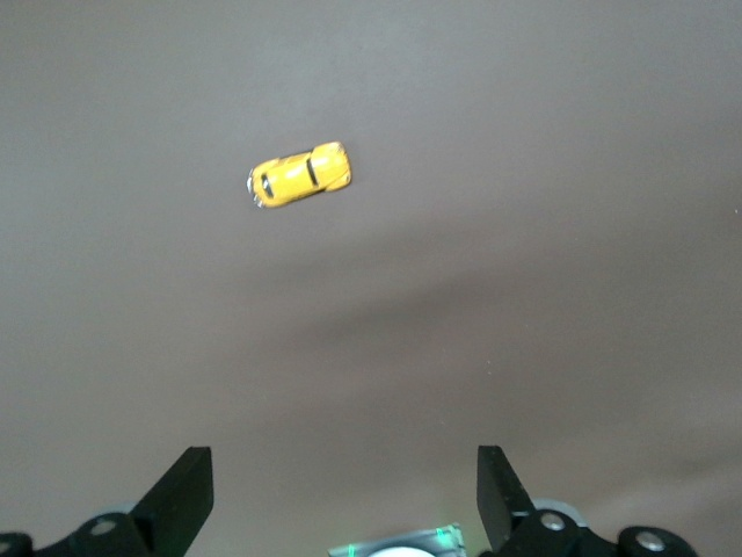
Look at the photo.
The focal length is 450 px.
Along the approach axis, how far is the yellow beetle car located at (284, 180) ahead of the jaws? That'd be 31.8 centimeters.
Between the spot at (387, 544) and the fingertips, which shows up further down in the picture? The spot at (387, 544) is further down in the picture.
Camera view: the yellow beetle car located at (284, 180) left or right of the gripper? Hmm, left.
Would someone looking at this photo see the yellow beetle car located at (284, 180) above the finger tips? Yes.
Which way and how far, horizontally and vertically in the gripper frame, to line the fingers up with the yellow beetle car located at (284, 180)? Move 8.4 centimeters left and 14.2 centimeters up.
